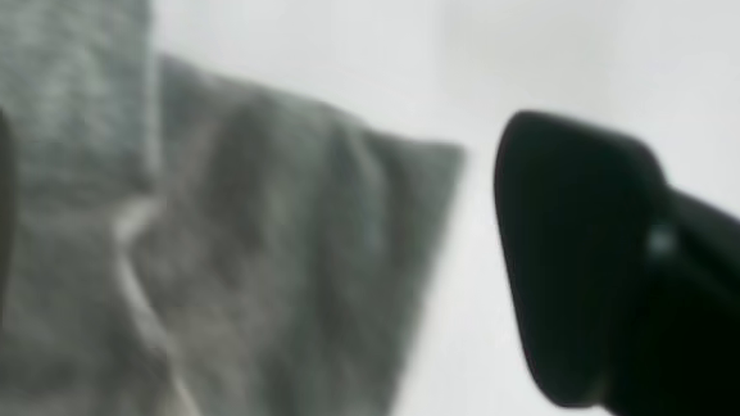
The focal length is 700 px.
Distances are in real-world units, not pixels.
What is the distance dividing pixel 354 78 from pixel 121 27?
2.76 inches

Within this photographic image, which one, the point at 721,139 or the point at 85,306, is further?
the point at 721,139

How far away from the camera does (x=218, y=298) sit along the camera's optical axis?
0.198 metres

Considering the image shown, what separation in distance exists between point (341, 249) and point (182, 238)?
4.6 centimetres

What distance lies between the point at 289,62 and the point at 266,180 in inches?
1.43

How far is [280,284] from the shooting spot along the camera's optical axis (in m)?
0.202

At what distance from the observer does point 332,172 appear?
20.4 cm

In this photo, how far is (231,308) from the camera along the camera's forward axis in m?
0.199

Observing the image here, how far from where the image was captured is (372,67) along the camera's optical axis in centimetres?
21.5

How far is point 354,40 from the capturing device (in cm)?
21.2

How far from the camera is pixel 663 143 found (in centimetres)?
24.5

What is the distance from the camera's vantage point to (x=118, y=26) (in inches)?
7.38

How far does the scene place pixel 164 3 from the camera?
0.194 m

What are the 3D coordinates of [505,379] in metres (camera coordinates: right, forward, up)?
(0.042, 0.238, -0.055)

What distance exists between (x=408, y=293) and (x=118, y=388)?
87 mm

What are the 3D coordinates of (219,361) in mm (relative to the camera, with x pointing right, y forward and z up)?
(-44, 199, -44)

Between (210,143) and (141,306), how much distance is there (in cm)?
5.0

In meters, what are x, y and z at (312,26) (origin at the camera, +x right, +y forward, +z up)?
(-0.018, 0.208, 0.054)

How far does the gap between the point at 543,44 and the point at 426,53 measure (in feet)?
0.125
